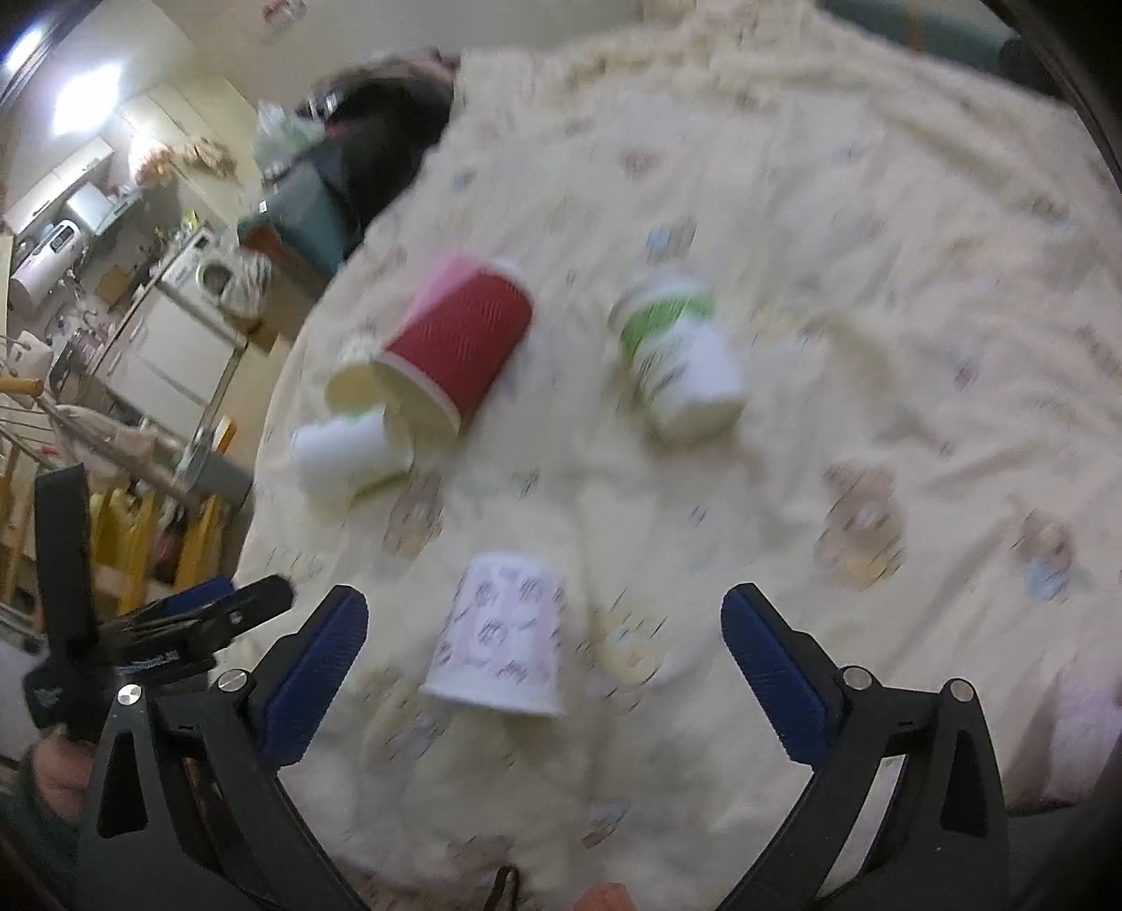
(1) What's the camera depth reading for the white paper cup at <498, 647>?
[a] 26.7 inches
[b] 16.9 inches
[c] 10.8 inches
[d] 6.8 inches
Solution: d
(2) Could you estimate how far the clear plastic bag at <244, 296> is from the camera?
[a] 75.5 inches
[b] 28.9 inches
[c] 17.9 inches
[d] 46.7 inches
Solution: b
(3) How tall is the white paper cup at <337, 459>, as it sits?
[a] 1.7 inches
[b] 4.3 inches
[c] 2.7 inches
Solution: c
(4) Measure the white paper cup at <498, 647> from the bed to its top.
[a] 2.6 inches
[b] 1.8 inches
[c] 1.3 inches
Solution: a
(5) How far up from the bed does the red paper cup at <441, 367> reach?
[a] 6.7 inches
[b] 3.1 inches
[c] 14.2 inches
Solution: b
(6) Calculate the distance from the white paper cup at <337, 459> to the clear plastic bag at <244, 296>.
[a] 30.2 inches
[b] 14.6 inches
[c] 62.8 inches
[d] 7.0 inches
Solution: a
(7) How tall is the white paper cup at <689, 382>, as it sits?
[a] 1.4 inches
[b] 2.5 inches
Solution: b
